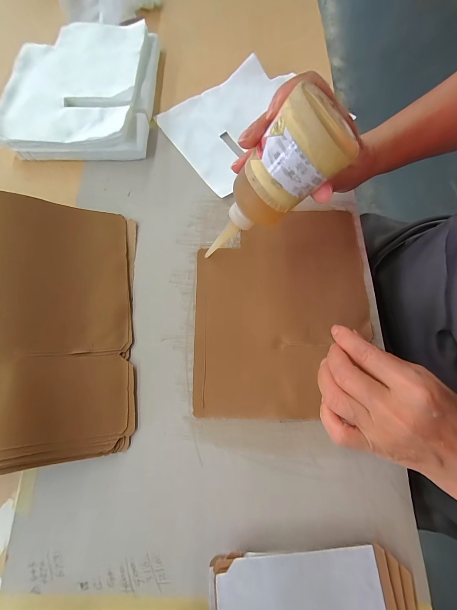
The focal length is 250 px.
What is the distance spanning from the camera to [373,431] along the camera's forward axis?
7.58 inches

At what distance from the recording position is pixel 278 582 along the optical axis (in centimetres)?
20.5

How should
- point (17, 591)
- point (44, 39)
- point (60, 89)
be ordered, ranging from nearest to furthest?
point (17, 591) → point (60, 89) → point (44, 39)

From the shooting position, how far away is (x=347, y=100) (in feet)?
4.657

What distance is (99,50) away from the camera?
14.40 inches

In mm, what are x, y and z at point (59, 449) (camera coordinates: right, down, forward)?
(-149, 127, 221)

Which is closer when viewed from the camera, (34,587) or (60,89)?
(34,587)

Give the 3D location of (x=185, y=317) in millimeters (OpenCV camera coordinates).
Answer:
(-50, 14, 287)

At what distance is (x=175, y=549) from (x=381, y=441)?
20.2 centimetres

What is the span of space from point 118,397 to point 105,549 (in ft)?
0.415

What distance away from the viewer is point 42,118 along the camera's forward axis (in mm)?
325

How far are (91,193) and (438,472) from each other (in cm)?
45.8

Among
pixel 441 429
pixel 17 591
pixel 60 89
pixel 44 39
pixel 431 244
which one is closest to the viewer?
pixel 441 429

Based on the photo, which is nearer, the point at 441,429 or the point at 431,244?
the point at 441,429

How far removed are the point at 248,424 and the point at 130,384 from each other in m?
0.129

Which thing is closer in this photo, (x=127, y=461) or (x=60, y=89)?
(x=127, y=461)

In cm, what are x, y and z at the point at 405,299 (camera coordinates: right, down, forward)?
(21.2, -0.6, 30.3)

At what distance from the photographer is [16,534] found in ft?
0.744

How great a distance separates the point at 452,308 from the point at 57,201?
0.466 m

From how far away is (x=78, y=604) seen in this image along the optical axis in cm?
21.3

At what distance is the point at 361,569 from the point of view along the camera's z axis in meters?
0.206

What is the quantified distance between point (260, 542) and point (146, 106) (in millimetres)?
528

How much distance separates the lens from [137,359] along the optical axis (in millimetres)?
273
